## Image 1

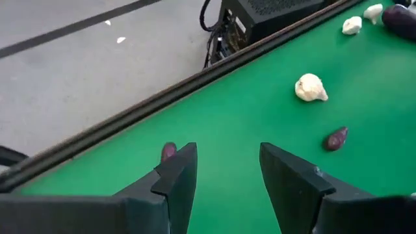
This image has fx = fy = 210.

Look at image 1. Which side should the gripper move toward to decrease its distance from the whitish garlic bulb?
Right
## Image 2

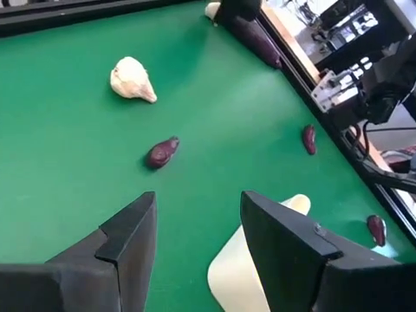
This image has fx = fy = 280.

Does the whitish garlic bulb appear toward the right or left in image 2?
Left
